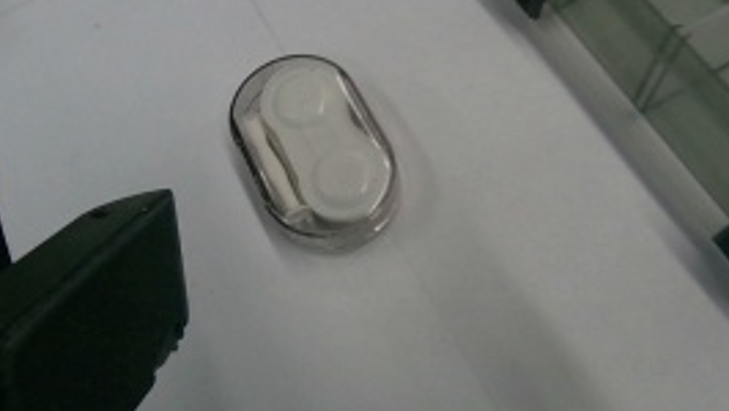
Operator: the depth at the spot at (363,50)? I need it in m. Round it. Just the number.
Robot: 0.21
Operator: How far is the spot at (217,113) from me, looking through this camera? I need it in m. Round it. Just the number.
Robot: 0.21
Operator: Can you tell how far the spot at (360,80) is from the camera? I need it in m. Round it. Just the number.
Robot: 0.21
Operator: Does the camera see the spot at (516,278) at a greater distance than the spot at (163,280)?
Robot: yes
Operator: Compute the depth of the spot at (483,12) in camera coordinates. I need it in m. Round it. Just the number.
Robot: 0.21
